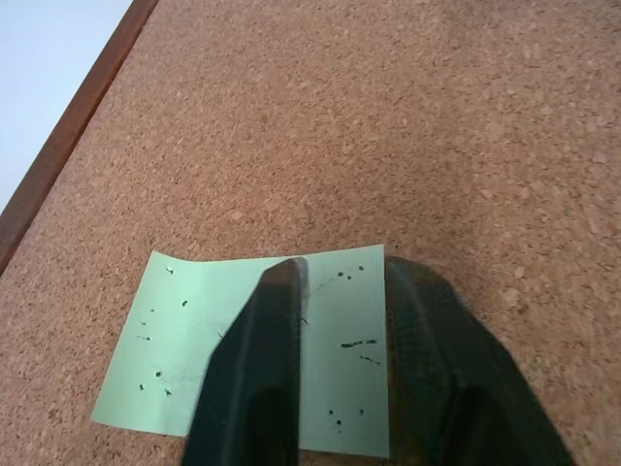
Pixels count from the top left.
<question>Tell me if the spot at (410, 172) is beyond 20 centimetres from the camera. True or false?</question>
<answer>False.</answer>
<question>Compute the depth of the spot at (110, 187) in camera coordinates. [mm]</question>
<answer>Somewhere near 155 millimetres.</answer>
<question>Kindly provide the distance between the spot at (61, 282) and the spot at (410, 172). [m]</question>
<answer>Roughly 0.129 metres.</answer>
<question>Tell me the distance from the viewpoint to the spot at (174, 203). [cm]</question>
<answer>The depth is 14.1 centimetres.</answer>
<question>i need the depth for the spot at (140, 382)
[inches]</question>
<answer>Roughly 4.3 inches from the viewpoint.</answer>
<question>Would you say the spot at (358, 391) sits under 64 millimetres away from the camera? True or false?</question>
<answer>False.</answer>
